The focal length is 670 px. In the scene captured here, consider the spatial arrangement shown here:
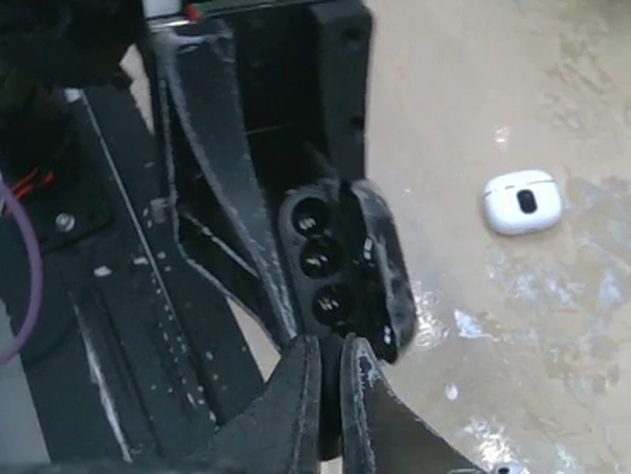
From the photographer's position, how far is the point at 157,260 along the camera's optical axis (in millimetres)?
504

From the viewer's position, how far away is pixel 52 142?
52.7cm

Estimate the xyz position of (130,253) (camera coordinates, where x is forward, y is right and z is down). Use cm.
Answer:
(50.8, -13.8, 1.3)

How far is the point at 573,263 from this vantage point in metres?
0.47

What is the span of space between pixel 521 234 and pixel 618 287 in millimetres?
75

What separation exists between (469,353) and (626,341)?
105 mm

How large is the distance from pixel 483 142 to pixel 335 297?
1.045ft

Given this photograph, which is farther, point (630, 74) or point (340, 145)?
point (630, 74)

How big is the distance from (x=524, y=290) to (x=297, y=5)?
297mm

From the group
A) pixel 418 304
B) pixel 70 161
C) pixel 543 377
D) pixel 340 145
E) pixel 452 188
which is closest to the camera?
pixel 340 145

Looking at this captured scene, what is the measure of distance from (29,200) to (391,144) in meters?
0.28

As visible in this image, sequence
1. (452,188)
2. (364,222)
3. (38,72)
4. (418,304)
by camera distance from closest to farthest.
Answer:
(364,222) < (38,72) < (418,304) < (452,188)

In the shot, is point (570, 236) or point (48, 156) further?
point (48, 156)

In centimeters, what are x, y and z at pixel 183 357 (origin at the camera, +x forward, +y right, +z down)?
(46.8, -9.2, 8.4)

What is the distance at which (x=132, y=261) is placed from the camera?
50.5cm

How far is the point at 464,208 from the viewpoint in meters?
0.49

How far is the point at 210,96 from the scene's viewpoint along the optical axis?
222 millimetres

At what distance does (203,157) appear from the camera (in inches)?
8.91

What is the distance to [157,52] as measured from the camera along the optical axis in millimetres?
216

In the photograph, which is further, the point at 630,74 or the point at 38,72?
the point at 630,74

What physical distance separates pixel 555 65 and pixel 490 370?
0.26 metres

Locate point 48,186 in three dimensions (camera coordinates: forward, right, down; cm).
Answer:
(53.1, -20.8, -3.9)

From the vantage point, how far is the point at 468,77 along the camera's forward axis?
0.54 meters
